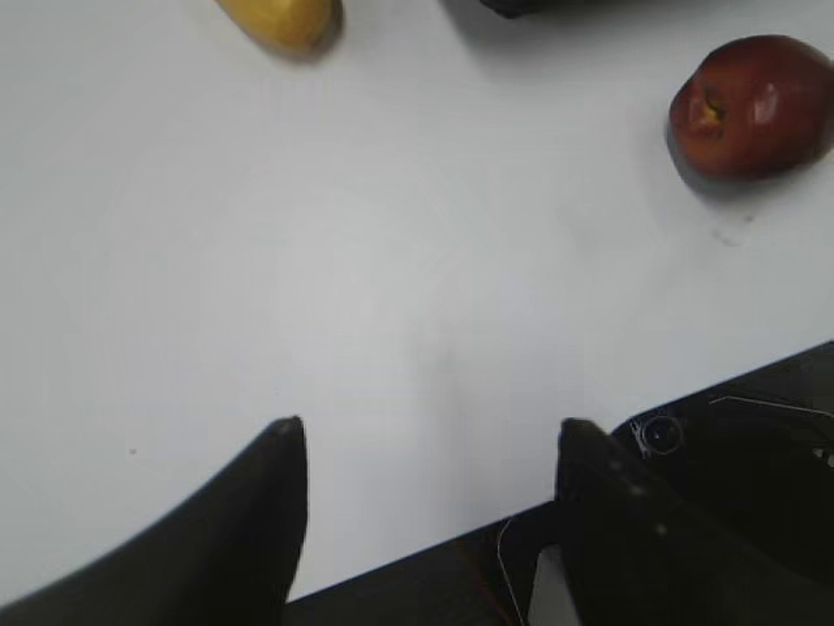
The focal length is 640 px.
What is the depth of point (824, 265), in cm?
33.9
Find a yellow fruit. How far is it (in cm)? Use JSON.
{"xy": [284, 20], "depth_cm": 34.8}
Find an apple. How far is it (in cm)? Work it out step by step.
Pixel: (753, 103)
Opposite edges: (751, 37), (751, 179)
Size in pixels = 179 - 37 = 142 px
Physical size ≈ 6.6 cm
Depth = focal length · physical size / size in pixels = 640 · 6.6 / 142 = 29.7 cm
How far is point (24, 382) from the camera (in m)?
0.35
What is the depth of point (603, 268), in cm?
34.5
